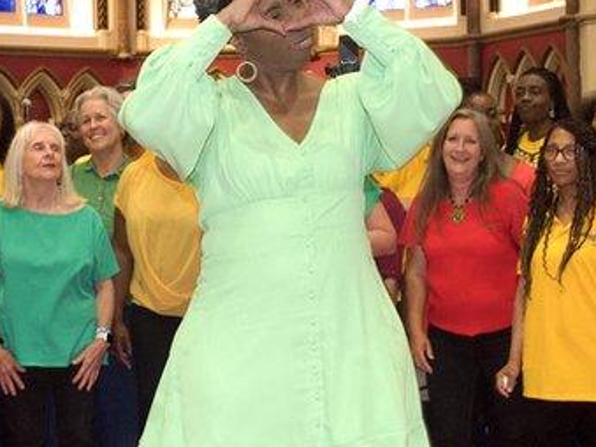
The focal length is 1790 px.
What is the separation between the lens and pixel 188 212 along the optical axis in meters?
6.07

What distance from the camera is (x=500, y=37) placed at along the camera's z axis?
19.0m

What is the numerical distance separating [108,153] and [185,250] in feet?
2.53

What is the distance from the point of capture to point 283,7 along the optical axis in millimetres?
3199

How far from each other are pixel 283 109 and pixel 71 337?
2810 mm

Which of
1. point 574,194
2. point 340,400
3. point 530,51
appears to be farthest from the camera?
point 530,51

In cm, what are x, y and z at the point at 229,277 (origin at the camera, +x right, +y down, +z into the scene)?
(-12, 10, 319)

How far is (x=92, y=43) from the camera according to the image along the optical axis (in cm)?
2067

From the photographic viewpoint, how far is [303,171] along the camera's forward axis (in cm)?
319

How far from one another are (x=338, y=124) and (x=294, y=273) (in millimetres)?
297

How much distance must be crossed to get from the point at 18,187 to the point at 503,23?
44.6ft

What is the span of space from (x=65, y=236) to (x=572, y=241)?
1.66m

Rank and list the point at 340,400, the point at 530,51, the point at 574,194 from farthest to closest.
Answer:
the point at 530,51, the point at 574,194, the point at 340,400

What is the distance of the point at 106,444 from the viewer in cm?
669

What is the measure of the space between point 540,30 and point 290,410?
614 inches

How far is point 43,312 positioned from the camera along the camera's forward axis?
593 cm

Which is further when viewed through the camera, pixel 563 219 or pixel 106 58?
pixel 106 58

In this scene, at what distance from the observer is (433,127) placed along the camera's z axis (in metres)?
3.29

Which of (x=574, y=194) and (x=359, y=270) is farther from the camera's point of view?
(x=574, y=194)

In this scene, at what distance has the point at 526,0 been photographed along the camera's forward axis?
19.0 meters

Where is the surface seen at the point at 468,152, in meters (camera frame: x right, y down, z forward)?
(0.55, -0.23, 5.77)

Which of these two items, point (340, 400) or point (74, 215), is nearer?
point (340, 400)

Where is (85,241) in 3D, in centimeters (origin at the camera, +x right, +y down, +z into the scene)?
(-71, 6, 594)
